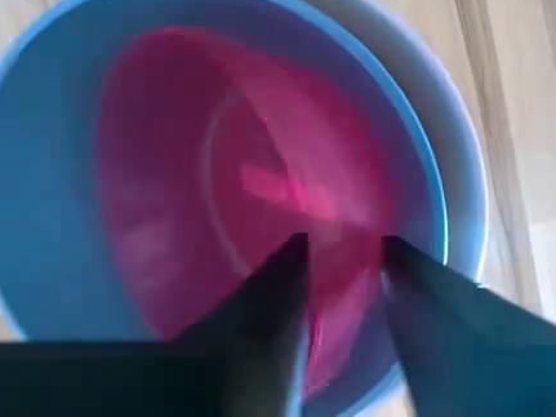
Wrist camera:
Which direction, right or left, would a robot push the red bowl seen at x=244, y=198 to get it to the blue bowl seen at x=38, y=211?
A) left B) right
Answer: A
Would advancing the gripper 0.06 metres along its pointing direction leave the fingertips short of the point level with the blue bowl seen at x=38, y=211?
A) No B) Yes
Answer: A
